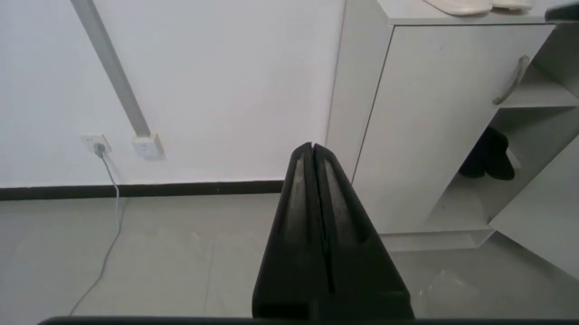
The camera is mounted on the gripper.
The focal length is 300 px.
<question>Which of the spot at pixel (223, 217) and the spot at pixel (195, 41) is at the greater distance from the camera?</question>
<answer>spot at pixel (223, 217)</answer>
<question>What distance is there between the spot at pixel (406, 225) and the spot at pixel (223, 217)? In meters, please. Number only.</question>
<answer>0.540</answer>
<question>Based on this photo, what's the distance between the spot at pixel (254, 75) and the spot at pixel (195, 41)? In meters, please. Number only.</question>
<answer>0.146</answer>
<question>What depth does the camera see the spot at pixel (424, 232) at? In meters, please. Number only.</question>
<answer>0.815</answer>
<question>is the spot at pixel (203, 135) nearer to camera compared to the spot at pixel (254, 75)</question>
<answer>No</answer>
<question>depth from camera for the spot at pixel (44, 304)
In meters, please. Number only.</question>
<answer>0.763</answer>
